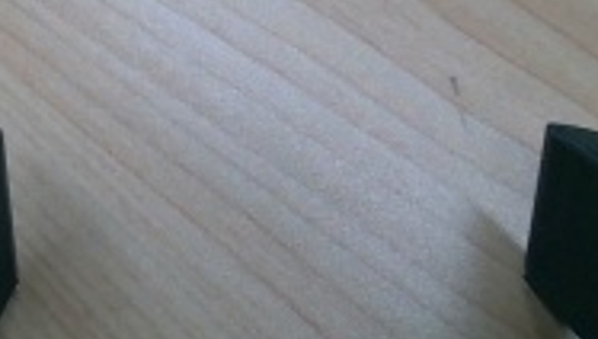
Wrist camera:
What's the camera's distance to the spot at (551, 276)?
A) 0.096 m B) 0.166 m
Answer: A
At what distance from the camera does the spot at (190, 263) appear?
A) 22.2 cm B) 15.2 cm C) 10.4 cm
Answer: C
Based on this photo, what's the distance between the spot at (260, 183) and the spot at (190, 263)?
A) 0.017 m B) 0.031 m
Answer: A
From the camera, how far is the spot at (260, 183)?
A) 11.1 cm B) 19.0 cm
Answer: A
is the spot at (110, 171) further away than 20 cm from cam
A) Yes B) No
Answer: B
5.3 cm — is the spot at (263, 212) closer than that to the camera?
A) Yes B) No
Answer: B
